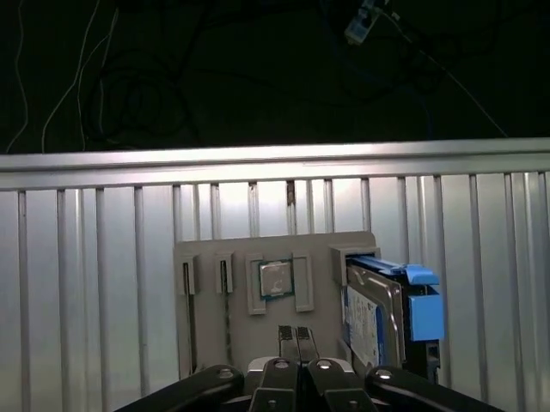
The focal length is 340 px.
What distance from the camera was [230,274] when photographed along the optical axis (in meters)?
0.326

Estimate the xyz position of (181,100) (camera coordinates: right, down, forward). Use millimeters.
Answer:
(-325, -382, 1179)

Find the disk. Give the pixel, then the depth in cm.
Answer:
(365, 322), 27.0 cm

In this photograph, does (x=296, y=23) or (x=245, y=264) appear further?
(x=296, y=23)

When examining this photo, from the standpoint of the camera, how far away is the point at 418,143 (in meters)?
0.367

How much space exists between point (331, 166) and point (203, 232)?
152 millimetres

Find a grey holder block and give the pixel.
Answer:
(207,330)

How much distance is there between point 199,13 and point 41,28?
0.559 metres

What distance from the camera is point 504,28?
1236 millimetres

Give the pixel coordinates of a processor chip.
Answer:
[275, 278]

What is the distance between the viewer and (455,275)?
0.365 m

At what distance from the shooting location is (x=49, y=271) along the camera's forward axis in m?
0.347

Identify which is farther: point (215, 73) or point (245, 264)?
point (215, 73)

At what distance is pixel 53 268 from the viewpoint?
0.347 metres

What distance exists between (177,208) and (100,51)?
1115 millimetres

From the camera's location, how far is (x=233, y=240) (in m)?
0.349

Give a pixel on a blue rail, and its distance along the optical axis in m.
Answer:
(423,312), 0.200 m

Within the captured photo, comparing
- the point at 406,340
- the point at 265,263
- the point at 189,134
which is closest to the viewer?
the point at 406,340

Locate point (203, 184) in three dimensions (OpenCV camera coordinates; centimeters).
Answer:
(-7.5, -2.7, 35.8)

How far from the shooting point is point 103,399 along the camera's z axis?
1.134 feet

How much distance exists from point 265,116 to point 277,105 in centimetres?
5.6
